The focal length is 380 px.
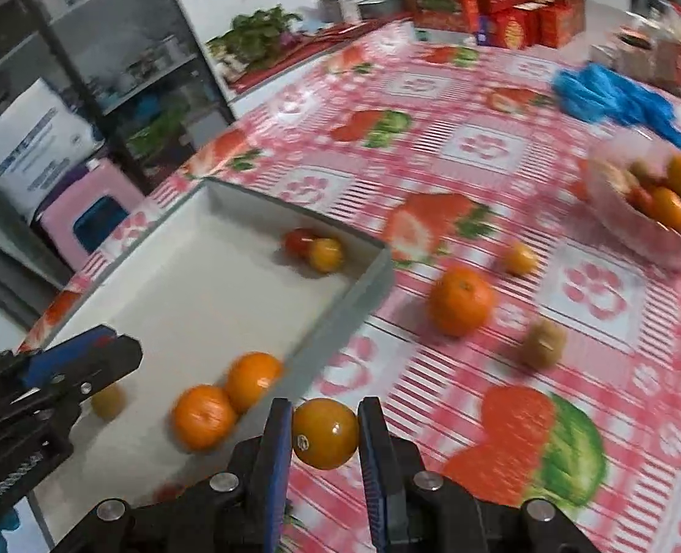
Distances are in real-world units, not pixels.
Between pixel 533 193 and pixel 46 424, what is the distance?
33.7cm

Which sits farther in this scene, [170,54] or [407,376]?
[170,54]

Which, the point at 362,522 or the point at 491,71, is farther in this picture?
the point at 491,71

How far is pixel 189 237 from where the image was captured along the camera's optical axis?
33.8cm

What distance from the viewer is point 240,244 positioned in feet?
1.018

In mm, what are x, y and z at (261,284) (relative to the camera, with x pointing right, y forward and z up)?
(-58, 275, -5)

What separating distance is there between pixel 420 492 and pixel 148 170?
1.586 m

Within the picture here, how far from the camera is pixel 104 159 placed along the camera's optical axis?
36.65 inches

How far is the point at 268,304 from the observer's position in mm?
261

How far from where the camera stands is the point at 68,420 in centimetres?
10.8

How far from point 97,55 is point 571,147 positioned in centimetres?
151.1

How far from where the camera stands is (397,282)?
0.250 meters

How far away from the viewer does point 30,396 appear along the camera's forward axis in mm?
105

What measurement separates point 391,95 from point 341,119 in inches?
3.17

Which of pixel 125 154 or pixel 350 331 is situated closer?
pixel 350 331

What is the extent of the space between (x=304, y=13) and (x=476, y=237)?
1980mm

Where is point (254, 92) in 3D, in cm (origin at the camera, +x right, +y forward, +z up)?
(-35.6, 145.9, 80.2)

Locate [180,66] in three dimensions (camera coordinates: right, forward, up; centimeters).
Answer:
(-61.3, 123.0, 85.4)

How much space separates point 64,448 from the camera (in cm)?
9.4

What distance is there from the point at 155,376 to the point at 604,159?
1.215 ft

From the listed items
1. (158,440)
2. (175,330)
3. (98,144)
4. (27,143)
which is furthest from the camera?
(98,144)

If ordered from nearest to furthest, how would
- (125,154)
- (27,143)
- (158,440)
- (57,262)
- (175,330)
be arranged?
1. (158,440)
2. (175,330)
3. (27,143)
4. (57,262)
5. (125,154)

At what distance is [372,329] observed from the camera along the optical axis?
232 millimetres
